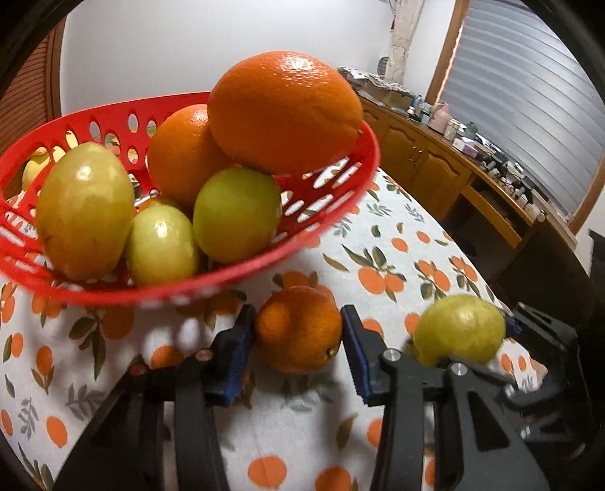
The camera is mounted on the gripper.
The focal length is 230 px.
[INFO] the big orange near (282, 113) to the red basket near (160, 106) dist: 17.4 cm
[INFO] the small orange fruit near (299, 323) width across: 4.0 cm
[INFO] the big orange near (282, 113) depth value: 9.2 cm
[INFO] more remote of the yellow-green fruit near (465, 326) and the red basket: the red basket
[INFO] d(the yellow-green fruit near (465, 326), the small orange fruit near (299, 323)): 9.5 cm
